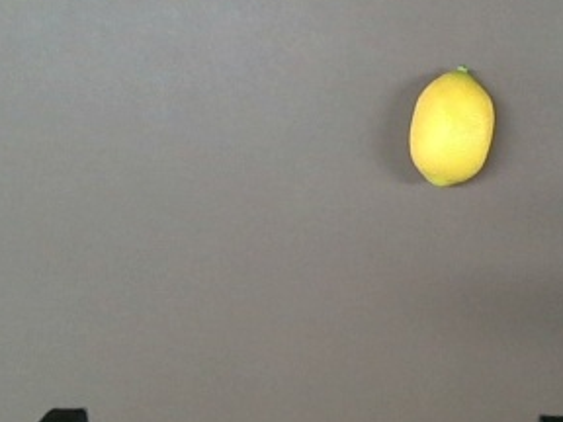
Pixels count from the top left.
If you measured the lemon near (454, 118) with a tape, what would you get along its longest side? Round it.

Somewhere around 0.09 metres.

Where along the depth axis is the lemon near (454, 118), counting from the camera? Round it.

I'd estimate 0.56 metres.

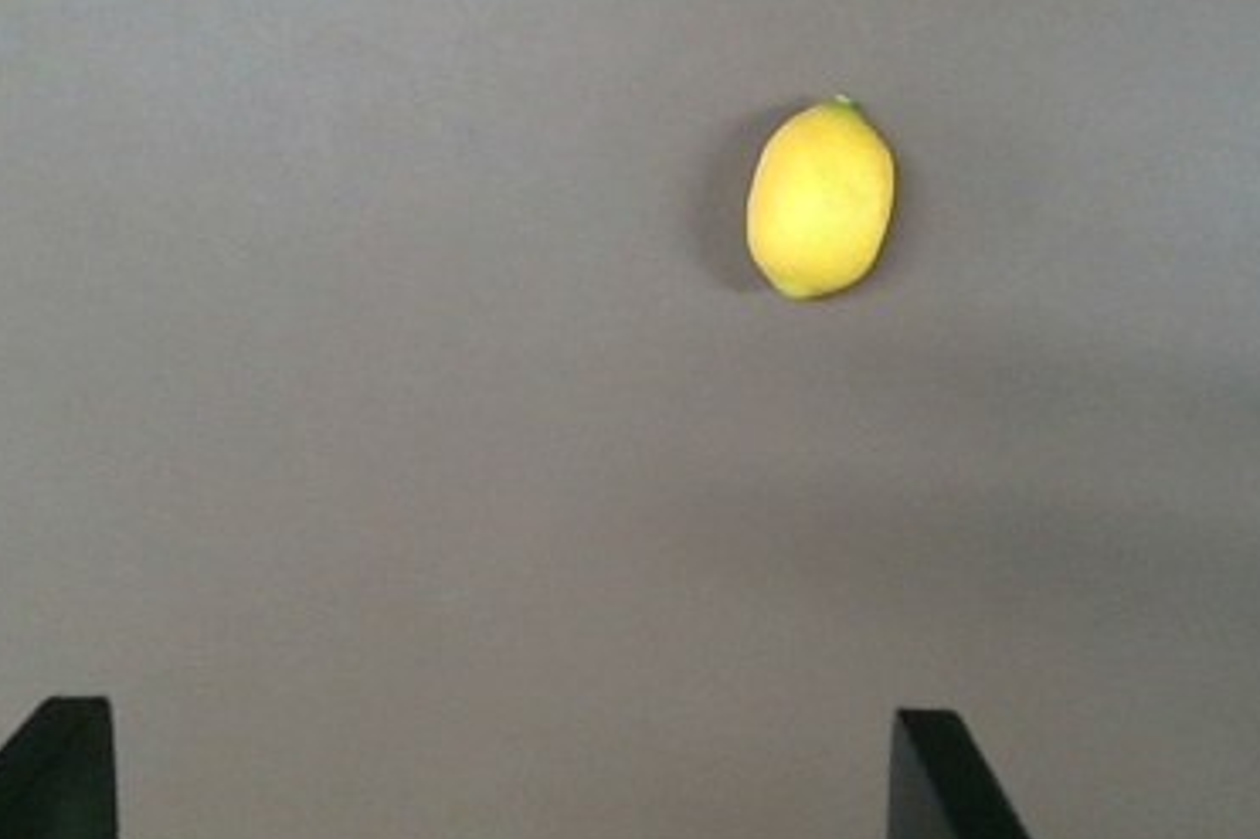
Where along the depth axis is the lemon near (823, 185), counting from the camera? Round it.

I'd estimate 0.57 metres.

